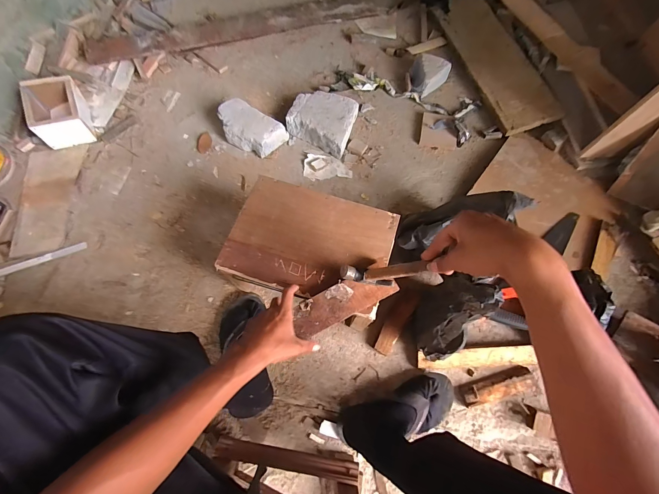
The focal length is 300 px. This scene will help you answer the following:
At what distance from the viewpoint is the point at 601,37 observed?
3.741 ft

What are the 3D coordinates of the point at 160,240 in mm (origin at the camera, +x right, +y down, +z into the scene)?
(-467, -18, 835)

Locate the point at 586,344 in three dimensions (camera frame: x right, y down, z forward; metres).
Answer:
(0.202, 0.077, 0.237)

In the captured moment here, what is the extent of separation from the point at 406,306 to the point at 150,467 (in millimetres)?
598

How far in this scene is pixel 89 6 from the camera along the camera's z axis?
3.769ft

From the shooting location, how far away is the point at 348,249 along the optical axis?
1.985ft

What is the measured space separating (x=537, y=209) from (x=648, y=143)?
32.0 centimetres

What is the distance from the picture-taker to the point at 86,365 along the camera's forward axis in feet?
1.134

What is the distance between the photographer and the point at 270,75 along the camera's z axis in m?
1.087

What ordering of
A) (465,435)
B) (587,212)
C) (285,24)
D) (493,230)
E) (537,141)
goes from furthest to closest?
(285,24)
(537,141)
(587,212)
(465,435)
(493,230)

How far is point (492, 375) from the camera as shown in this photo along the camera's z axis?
710 millimetres

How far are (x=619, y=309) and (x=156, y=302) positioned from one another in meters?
1.156

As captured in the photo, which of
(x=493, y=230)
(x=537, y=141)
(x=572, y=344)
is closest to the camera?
(x=572, y=344)

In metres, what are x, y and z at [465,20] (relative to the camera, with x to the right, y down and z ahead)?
(0.518, -0.861, 1.147)

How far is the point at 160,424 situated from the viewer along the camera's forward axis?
0.328 m

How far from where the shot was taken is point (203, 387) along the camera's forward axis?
377 mm

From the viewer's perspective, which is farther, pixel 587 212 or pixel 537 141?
pixel 537 141

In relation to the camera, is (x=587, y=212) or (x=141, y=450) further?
(x=587, y=212)

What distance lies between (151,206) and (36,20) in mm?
871

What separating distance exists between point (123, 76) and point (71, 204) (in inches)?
20.10

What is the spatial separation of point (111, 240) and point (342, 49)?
101.9cm

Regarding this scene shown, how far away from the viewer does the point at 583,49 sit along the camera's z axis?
102.3 centimetres

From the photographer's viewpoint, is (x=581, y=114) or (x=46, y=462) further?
(x=581, y=114)
